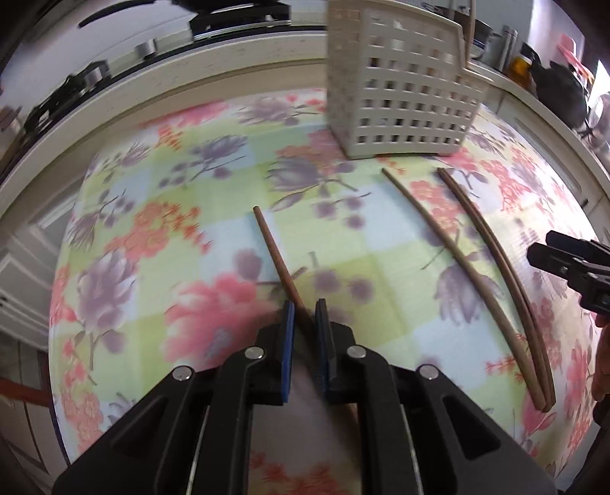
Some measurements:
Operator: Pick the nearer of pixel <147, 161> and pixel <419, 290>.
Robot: Pixel <419, 290>
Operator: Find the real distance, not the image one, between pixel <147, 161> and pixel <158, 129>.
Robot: 80 mm
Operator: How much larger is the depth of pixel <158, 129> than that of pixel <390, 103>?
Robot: 102 mm
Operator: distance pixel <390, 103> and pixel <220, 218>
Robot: 162 mm
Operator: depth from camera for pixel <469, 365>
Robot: 109 mm
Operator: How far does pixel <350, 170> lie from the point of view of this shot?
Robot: 195 mm
